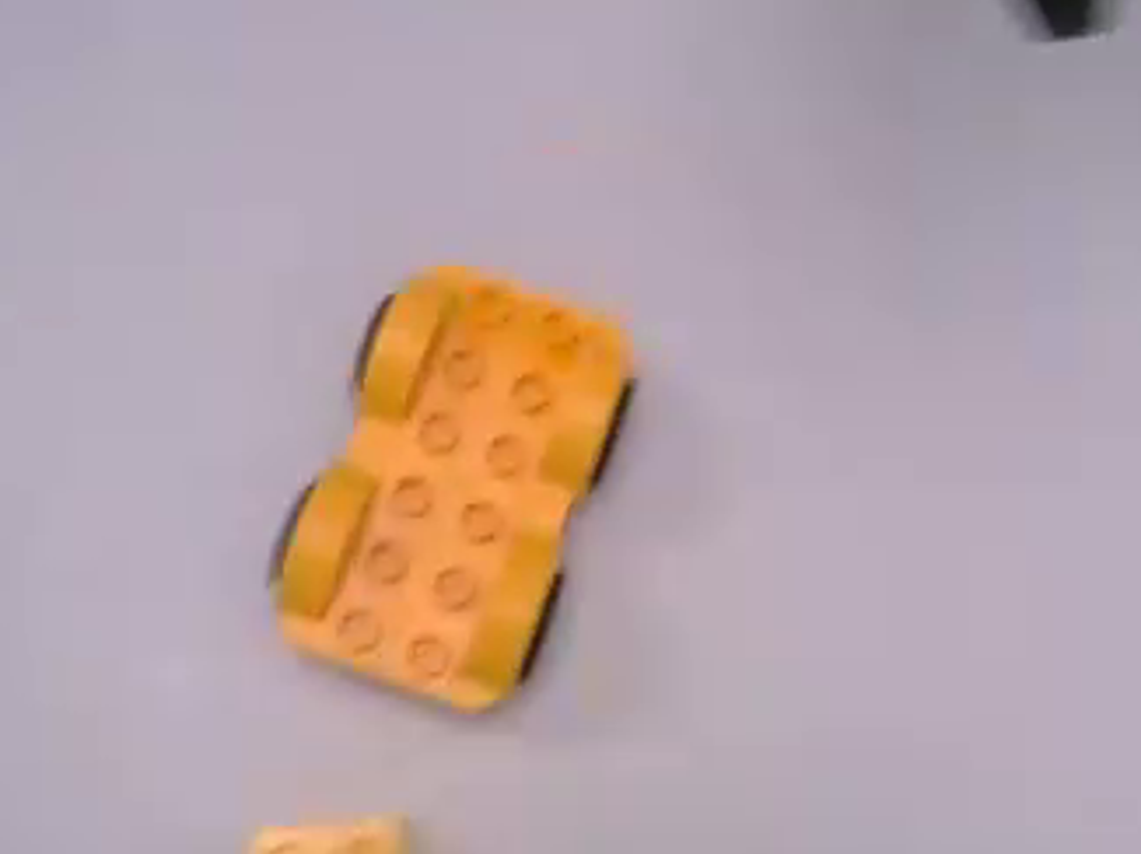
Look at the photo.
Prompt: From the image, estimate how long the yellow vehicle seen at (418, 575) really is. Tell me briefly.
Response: 92 mm end to end.

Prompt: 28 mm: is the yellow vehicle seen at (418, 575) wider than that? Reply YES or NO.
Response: YES

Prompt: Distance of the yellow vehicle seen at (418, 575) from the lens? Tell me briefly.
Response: Roughly 295 mm from the viewpoint.

